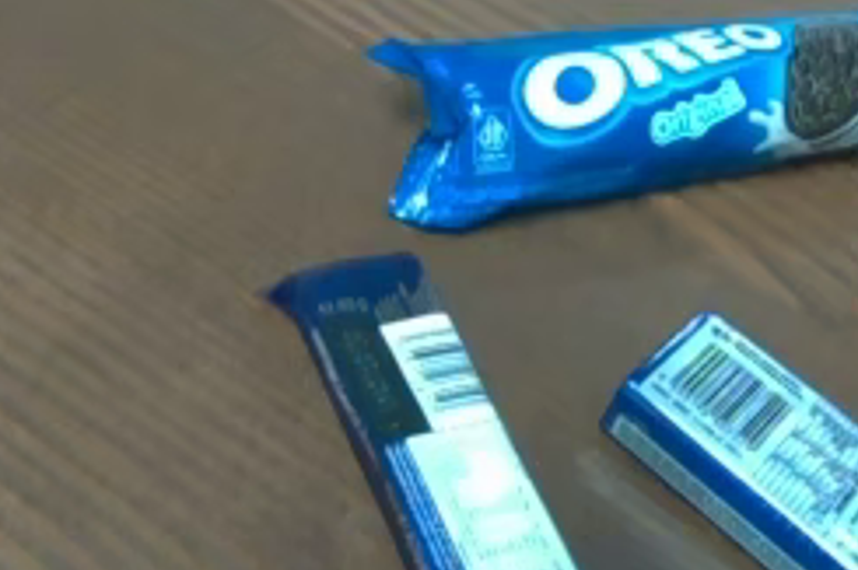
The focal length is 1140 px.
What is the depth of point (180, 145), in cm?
29.6
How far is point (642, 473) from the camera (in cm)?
27.1
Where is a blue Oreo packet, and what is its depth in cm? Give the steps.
Location: (590, 113)
Opposite edges: (649, 26), (668, 182)
Apparent span = √((668 - 649)² + (182 - 26)²) = 157 px
True span ≈ 4.4 cm
Distance from the camera = focal length × true span / apparent span = 1140 × 4.4 / 157 = 31.9 cm
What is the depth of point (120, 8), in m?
0.323
